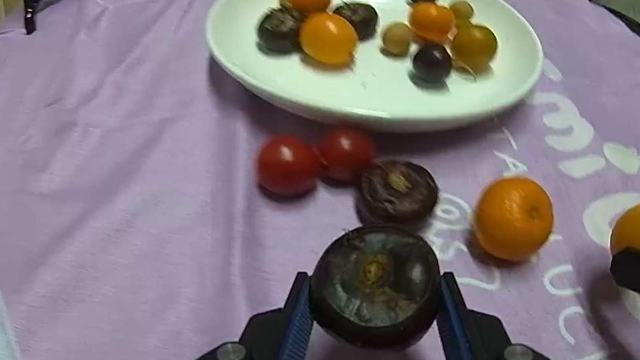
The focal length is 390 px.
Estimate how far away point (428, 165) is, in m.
0.219
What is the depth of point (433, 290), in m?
0.110
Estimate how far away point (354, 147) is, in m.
0.194
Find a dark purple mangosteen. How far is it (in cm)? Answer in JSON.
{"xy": [375, 295], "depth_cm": 10.8}
